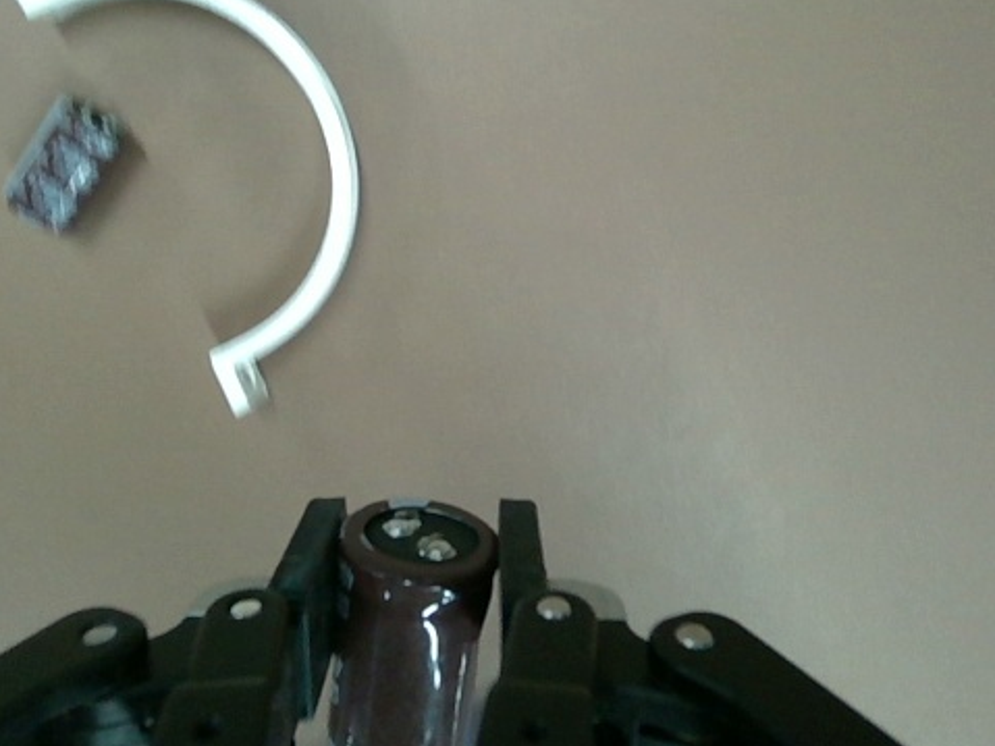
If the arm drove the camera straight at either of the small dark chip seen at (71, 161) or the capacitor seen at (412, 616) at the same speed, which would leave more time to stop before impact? the small dark chip
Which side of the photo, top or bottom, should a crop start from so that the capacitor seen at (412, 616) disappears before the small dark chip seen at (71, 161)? bottom
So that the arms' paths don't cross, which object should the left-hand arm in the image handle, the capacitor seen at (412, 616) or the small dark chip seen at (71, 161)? the small dark chip
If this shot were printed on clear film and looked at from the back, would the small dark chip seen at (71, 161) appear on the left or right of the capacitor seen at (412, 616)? right
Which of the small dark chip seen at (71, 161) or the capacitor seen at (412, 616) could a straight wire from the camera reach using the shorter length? the capacitor
